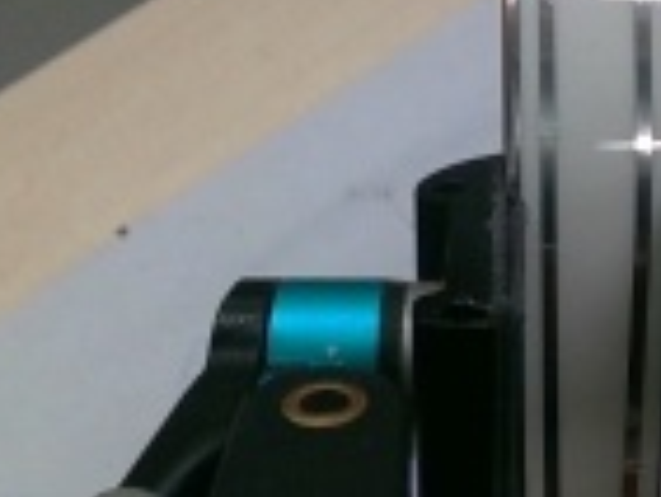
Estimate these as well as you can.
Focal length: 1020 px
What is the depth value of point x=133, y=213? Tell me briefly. From the lens, point x=133, y=213 is about 0.29 m away.
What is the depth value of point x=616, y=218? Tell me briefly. From the lens, point x=616, y=218 is about 0.09 m away.
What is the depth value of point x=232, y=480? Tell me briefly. From the lens, point x=232, y=480 is about 0.07 m away.
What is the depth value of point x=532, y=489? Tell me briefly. From the lens, point x=532, y=489 is about 0.10 m away.
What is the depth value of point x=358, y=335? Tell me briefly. From the lens, point x=358, y=335 is about 0.08 m away.
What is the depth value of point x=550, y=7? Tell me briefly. From the lens, point x=550, y=7 is about 0.09 m away.
